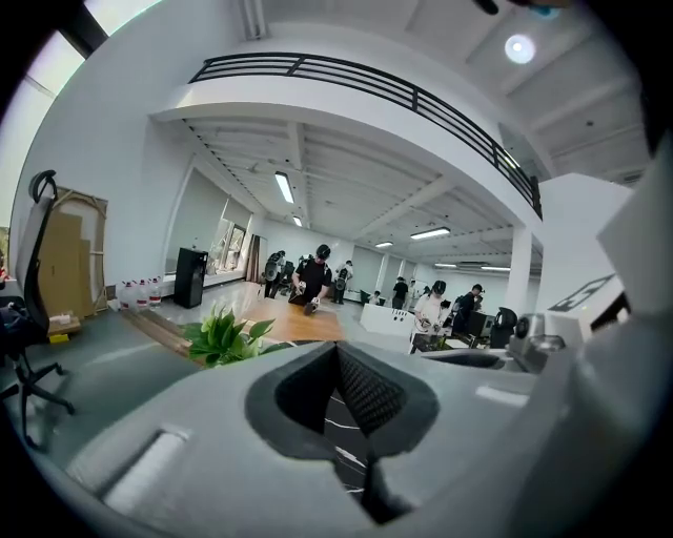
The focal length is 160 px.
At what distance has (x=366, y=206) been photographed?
351.6cm

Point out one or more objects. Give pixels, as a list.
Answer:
- plant (225, 337)

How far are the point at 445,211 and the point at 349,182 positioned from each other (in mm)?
1898

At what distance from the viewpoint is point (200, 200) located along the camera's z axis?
2614mm

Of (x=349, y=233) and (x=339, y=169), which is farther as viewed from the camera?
(x=349, y=233)

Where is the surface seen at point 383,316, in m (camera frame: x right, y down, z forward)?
(1.302, 1.381, 4.136)

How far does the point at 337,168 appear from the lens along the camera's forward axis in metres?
2.307

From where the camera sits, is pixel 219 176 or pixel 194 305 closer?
pixel 194 305

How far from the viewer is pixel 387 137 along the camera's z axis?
1176mm

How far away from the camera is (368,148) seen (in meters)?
1.677

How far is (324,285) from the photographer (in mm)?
2171

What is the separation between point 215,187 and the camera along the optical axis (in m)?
2.949

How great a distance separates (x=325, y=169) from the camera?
7.911 feet

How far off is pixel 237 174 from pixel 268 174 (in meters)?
0.963

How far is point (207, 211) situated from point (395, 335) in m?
5.730

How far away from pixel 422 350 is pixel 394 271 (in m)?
4.078

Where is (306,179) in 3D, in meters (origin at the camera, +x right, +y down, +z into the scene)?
(-0.567, -1.707, 2.844)

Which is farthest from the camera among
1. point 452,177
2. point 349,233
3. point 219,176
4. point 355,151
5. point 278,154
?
point 349,233
